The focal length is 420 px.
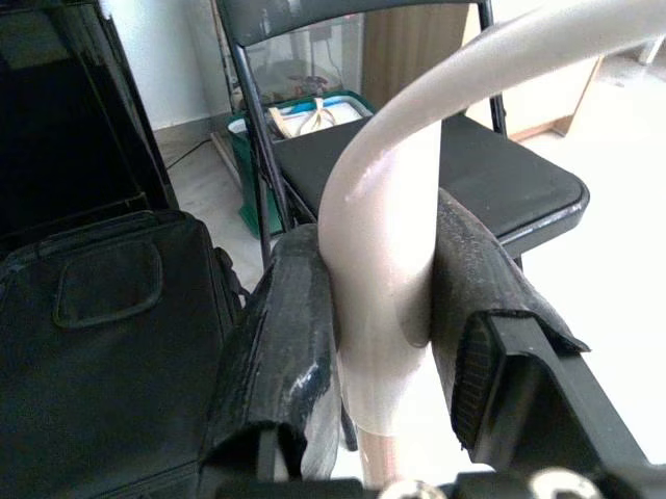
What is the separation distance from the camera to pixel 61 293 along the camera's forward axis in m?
0.689

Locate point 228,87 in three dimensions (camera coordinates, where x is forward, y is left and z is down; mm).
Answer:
(1031, 257, -388)

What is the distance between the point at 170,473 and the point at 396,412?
1.616 feet

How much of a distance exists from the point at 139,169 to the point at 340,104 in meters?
0.520

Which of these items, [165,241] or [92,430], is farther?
[165,241]

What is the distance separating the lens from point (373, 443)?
105 millimetres

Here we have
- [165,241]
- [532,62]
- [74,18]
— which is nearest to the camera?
[532,62]

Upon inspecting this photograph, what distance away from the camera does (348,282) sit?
0.235ft

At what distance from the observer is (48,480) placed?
468mm

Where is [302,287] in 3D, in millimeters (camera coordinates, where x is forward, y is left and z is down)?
(65, 5, 6)

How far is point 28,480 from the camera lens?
0.470m

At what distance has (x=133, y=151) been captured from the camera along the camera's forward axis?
2.624ft

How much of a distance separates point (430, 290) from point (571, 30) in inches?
1.77

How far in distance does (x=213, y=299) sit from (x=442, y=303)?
62.8 cm

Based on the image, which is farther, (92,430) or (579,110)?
(579,110)

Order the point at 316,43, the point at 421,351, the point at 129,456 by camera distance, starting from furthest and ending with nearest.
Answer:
1. the point at 316,43
2. the point at 129,456
3. the point at 421,351

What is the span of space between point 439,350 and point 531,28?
0.176 ft

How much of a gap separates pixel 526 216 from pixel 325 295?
554mm

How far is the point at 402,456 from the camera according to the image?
108 mm

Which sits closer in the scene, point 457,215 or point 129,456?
point 457,215

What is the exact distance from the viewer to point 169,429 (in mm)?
506

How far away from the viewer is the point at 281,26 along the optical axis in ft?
1.776

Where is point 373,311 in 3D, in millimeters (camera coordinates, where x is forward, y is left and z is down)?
(74, -7, 11)
